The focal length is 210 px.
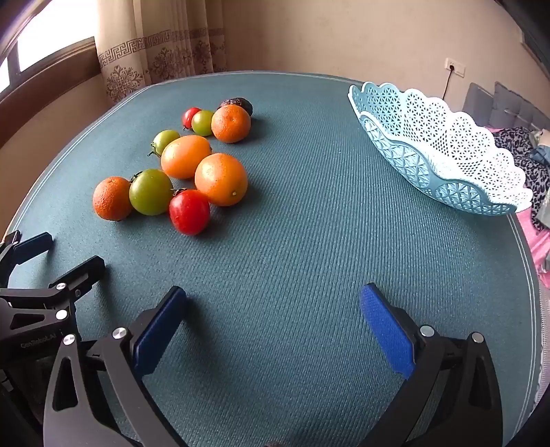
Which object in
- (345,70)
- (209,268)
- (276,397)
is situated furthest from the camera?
(345,70)

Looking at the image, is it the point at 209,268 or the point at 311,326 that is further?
the point at 209,268

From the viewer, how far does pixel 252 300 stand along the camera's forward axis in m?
0.109

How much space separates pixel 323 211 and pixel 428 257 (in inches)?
3.02

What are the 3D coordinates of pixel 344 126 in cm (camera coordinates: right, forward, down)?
(8.0, 20.8, -11.2)

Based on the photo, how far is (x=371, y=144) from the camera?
0.180 meters

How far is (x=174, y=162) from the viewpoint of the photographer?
156mm

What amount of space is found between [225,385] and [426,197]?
17.8 centimetres

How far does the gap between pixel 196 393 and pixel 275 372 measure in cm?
4.4

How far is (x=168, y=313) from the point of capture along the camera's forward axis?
8.4 centimetres

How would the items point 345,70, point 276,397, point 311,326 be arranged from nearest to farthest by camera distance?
point 276,397
point 311,326
point 345,70

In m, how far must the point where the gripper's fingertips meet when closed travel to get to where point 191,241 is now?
0.062

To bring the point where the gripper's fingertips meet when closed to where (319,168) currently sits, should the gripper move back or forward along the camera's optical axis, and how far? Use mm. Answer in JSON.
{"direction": "forward", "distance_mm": 38}

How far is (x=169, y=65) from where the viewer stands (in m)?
0.546

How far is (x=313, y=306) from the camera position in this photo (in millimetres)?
102

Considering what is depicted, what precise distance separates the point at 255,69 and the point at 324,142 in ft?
4.434

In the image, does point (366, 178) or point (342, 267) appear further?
point (366, 178)

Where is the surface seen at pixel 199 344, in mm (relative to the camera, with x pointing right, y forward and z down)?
(-39, 95, 62)

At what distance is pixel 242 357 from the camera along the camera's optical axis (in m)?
0.090

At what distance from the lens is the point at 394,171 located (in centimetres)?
15.2

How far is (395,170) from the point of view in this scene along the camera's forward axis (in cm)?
15.3

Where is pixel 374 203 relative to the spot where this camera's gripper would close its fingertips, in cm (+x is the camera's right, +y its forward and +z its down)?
(7.1, 0.8, -5.3)

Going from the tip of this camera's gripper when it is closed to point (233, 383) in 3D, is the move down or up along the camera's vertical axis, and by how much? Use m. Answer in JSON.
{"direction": "down", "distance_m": 0.040}

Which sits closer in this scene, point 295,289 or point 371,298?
point 371,298

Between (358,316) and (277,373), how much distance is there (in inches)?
1.92

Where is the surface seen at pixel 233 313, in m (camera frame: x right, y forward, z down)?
(-0.021, 0.105, 0.046)

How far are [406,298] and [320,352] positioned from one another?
2.12 inches
